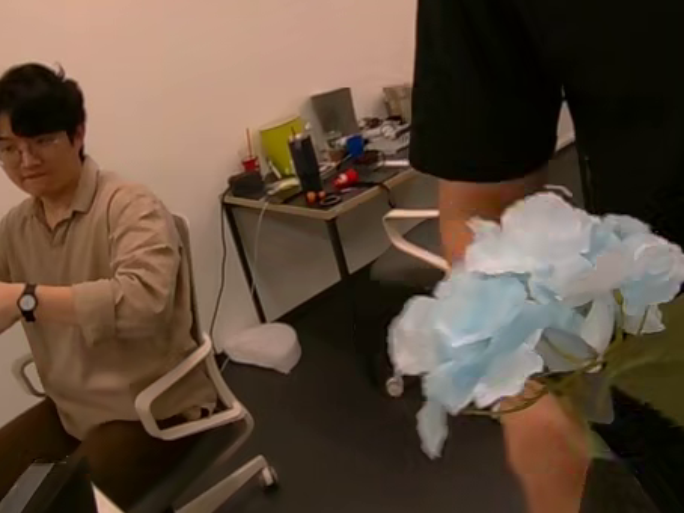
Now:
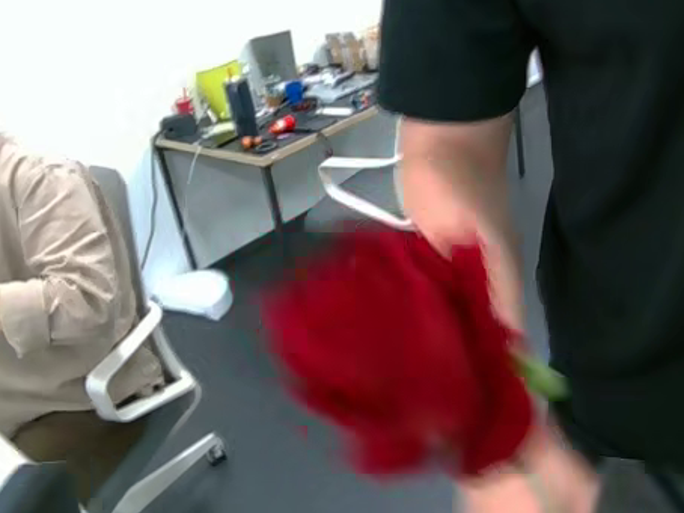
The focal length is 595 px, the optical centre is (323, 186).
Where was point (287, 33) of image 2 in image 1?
[346, 90]
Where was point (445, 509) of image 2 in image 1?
out of view
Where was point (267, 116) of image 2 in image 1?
[330, 171]
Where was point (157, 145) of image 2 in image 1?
[225, 202]
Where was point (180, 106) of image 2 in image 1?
[246, 164]
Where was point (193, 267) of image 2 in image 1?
[262, 321]
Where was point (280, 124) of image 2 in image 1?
[343, 178]
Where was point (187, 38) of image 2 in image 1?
[252, 99]
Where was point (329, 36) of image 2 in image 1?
[387, 90]
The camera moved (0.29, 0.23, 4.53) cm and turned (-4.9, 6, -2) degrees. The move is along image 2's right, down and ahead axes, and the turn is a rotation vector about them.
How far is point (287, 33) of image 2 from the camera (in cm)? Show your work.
Same point in image 1: (346, 90)
Lens distortion: small
Without the rotation = (346, 90) rotated by (4.9, -6, 2) degrees = (288, 37)
Shift in y = 37 − 33 = 4 px, too small to triangulate
Depth by eye ≈ 274.5 cm
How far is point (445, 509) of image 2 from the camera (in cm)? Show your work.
Same point in image 1: out of view, so can't triangulate
Depth by eye ≈ 143.2 cm
